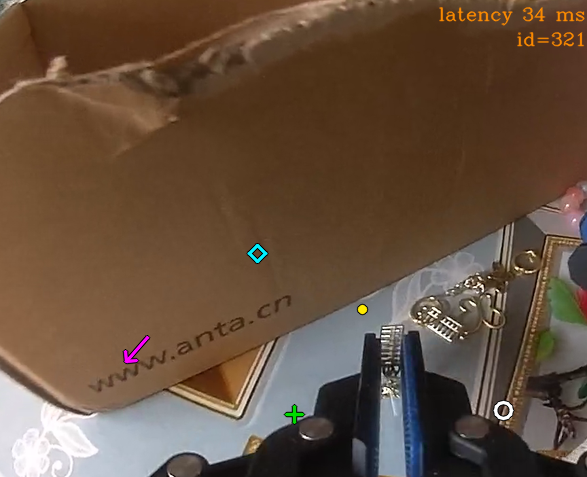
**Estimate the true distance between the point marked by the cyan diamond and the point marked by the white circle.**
about 9.6 centimeters

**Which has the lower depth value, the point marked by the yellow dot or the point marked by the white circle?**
the point marked by the white circle

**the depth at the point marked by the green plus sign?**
about 13.2 centimeters

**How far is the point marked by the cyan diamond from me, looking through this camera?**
about 11.5 centimeters

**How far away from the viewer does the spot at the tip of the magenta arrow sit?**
about 12.3 centimeters

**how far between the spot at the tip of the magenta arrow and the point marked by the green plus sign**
about 5.8 centimeters

